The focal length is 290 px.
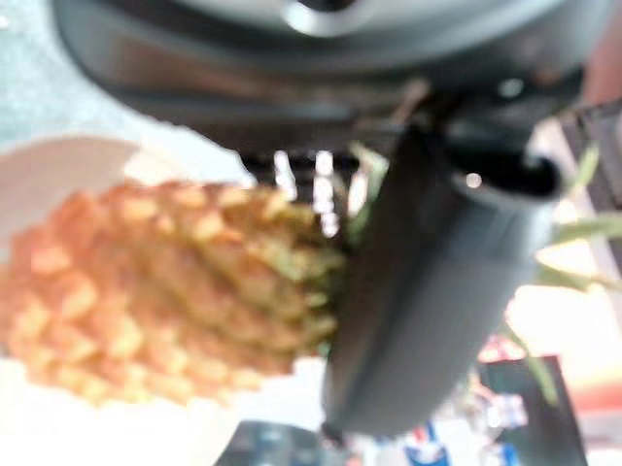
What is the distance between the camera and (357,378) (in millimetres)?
68

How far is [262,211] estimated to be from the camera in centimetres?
8.9

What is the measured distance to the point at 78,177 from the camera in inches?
5.78

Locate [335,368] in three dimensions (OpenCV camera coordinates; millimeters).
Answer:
(3, 31, 75)

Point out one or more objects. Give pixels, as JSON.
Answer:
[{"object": "plate", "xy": [58, 175]}]

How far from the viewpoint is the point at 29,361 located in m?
0.098

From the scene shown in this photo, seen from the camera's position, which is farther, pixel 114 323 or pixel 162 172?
pixel 162 172

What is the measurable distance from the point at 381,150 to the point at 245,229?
0.043 meters

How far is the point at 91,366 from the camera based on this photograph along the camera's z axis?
94mm

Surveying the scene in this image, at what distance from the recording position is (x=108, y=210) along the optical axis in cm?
9.5

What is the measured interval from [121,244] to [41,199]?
79 millimetres

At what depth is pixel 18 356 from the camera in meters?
0.102

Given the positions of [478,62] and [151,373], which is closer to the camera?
[478,62]

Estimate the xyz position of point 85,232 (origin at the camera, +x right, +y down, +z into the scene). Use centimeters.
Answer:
(-7.7, -0.4, 9.4)

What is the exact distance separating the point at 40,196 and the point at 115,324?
0.092m

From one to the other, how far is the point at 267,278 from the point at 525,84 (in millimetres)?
67

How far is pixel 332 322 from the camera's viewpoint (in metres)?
0.081

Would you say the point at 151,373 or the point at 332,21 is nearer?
the point at 332,21
